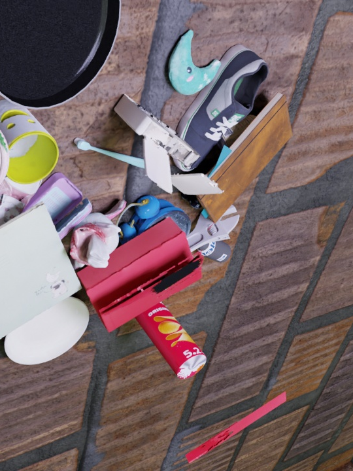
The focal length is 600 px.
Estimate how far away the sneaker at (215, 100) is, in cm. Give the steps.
Edge pixels: (257, 54), (180, 169)
Real size across the line of sight ≈ 23.9 cm
Size in pixels = √((257 − 180)² + (169 − 54)²) = 138 px
Distance from the camera = focal length × real size ÷ size in pixels = 600 × 23.9 ÷ 138 = 103.9 cm
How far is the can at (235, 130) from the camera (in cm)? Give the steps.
Edge pixels: (249, 114), (220, 147)
Real size across the line of sight ≈ 8.2 cm
Size in pixels = √((249 − 220)² + (147 − 114)²) = 44 px
Distance from the camera = focal length × real size ÷ size in pixels = 600 × 8.2 ÷ 44 = 111.8 cm
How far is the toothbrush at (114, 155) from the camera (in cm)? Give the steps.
Edge pixels: (73, 141), (144, 165)
Real size across the line of sight ≈ 12.8 cm
Size in pixels = √((144 − 73)² + (165 − 141)²) = 75 px
Distance from the camera = focal length × real size ÷ size in pixels = 600 × 12.8 ÷ 75 = 102.4 cm
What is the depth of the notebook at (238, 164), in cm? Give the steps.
Edge pixels: (288, 105), (200, 205)
Real size across the line of sight ≈ 24.7 cm
Size in pixels = √((288 − 200)² + (205 − 105)²) = 133 px
Distance from the camera = focal length × real size ÷ size in pixels = 600 × 24.7 ÷ 133 = 111.4 cm
